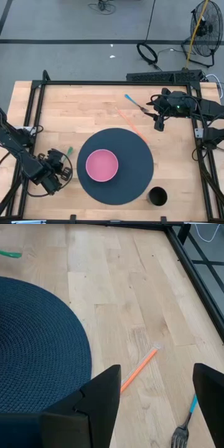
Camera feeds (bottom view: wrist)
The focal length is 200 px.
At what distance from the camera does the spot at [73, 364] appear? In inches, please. Depth: 13.1in.
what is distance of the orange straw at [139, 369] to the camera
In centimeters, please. 34.1cm, roughly.
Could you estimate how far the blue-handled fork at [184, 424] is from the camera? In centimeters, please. It's about 29.3cm away.
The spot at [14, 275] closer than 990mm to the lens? Yes.
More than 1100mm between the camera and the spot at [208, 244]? Yes.
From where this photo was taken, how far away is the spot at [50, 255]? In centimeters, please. The spot at [50, 255] sits about 48.8cm away.
